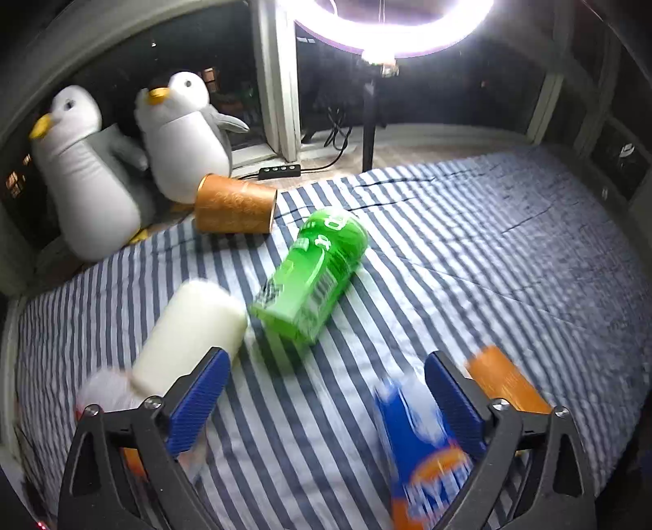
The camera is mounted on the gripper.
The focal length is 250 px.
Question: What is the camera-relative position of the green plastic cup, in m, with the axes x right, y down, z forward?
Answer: (-0.023, 0.018, 0.184)

